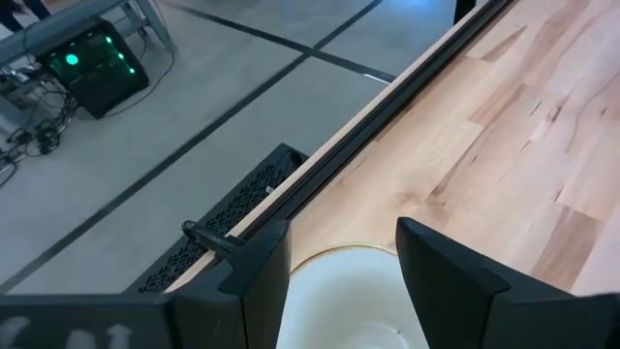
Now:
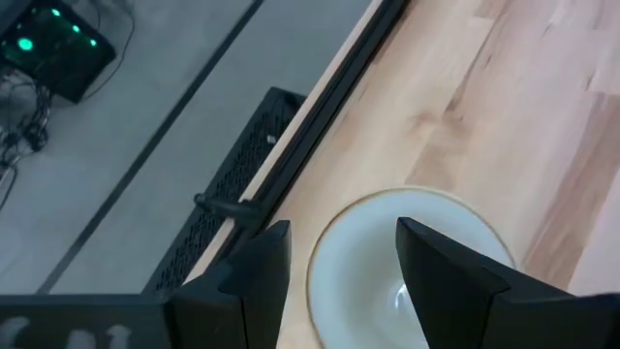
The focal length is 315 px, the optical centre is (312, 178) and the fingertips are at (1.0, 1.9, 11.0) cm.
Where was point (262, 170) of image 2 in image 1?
[253, 212]
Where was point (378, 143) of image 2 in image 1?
[364, 211]
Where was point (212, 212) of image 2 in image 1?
[196, 241]
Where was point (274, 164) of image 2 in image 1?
[266, 209]
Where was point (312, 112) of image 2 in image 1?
[311, 171]
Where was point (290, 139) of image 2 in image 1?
[286, 189]
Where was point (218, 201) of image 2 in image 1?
[205, 231]
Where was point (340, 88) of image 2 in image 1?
[340, 156]
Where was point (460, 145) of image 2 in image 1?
[438, 228]
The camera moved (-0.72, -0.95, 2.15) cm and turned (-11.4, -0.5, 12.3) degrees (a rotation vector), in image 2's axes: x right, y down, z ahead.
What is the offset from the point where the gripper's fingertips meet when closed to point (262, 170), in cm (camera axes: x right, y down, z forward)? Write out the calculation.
Same point in image 1: (253, 212)
Lens distortion: small
Corrected for the turn = (253, 212) rotated by (11.4, 0.5, -12.3) degrees = (258, 161)
Shift in y = 161 − 170 = -9 px, too small to triangulate
Depth by eye ≈ 31.9 cm
Right of the camera = (x − centre x) × depth / focal length = (262 − 312) × 31.9 / 315 = -5.1 cm
Down from the camera = (y − centre y) × depth / focal length = (170 − 178) × 31.9 / 315 = -0.8 cm
From the fingertips = (right, down, depth) − fingertips = (-5.1, -0.8, 31.9) − (1.0, 1.9, 11.0) = (-6.1, -2.7, 20.9) cm
Would the fingertips close on that exact spot? no
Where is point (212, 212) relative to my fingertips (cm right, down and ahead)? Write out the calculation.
Same point in image 1: (196, 241)
Lens distortion: small
Corrected for the turn = (196, 241) rotated by (11.4, 0.5, -12.3) degrees = (211, 200)
Shift in y = 200 − 212 = -12 px
Pixels from centre = 200 − 178 = 22 px
Depth = (focal length × move down − pixels from centre × move ahead) / shift = (315 × (-0.95) − 22 × 2.15) / (-12) = (-299.25 − 47.3) / (-12) = -346.55 / (-12) = 28.9 cm
Right of the camera = (x − centre x) × depth / focal length = (212 − 312) × 28.9 / 315 = -9.2 cm
Down from the camera = (y − centre y) × depth / focal length = (212 − 178) × 28.9 / 315 = 3.1 cm
From the fingertips = (right, down, depth) − fingertips = (-9.2, 3.1, 28.9) − (1.0, 1.9, 11.0) = (-10.2, 1.2, 17.9) cm
Would the fingertips close on that exact spot? no
